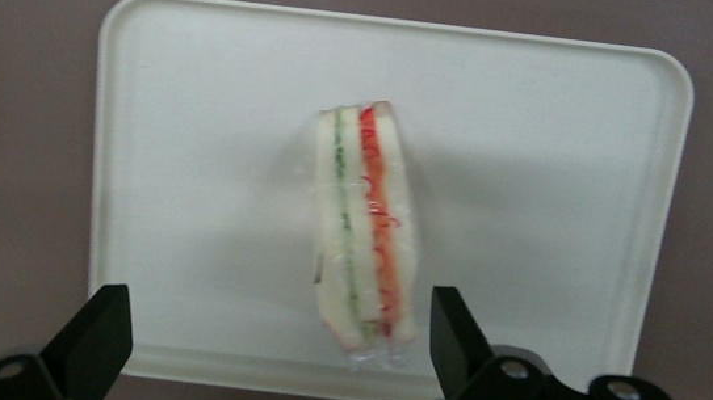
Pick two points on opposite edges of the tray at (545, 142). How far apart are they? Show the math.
Real size: about 38.9 cm
Edges: (94, 178), (659, 242)
Apparent size = sqrt((659 - 94)^2 + (242 - 178)^2) = 569 px
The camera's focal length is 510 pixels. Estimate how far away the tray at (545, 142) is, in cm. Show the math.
Depth = focal length * real size / apparent size = 510 * 38.9 / 569 = 34.9 cm
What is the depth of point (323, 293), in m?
0.276
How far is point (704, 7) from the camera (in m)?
0.323
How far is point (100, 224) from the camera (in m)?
0.350
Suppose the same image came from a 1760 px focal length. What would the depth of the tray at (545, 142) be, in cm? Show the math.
Depth = focal length * real size / apparent size = 1760 * 38.9 / 569 = 120.3 cm
